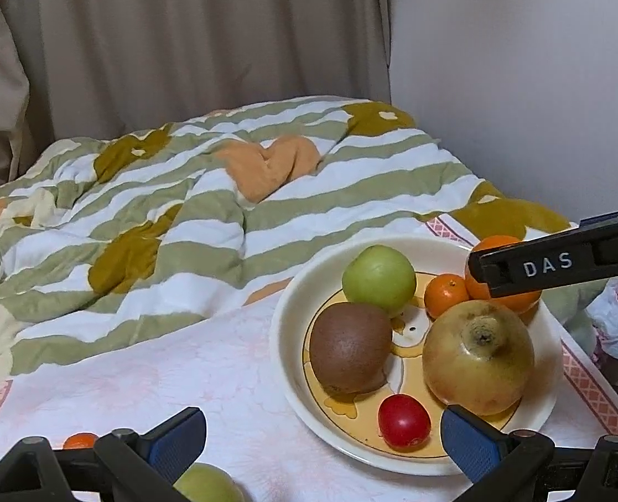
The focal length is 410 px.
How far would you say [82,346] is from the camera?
55.8cm

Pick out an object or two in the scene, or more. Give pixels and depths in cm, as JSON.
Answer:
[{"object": "small red tomato", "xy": [404, 420], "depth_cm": 21.9}, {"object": "big yellowish pomegranate-like fruit", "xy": [478, 358], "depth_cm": 21.3}, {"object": "brown fuzzy kiwi", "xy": [351, 348], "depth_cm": 24.8}, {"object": "green round fruit", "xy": [378, 278], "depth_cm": 28.2}]

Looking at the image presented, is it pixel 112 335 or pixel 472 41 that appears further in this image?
pixel 472 41

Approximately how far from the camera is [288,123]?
105.9 centimetres

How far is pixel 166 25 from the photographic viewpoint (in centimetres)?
107.9

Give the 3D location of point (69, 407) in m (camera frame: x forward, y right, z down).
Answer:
(0.266, -0.189, 0.113)

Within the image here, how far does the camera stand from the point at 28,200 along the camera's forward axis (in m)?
0.864

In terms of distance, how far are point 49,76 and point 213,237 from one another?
0.880 m

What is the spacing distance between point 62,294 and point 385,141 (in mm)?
742

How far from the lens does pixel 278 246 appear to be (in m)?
0.703

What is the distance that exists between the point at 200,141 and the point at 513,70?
0.761 metres

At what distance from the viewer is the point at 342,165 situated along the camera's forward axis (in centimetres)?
85.7

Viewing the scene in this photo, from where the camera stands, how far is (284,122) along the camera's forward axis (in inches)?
42.33

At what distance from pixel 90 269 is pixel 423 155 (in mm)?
696

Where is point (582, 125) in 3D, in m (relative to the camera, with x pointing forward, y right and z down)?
(0.665, 0.530, -0.272)

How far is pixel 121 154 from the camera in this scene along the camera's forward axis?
1.013 meters

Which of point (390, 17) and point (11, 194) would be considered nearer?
point (11, 194)

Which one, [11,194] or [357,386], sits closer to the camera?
[357,386]
